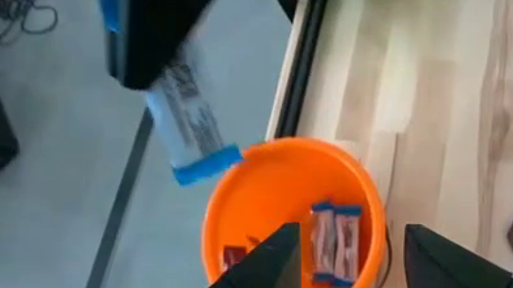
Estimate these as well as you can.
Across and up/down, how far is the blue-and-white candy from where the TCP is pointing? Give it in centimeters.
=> 6.6 to the left and 0.9 up
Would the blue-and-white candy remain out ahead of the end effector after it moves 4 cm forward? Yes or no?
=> Yes
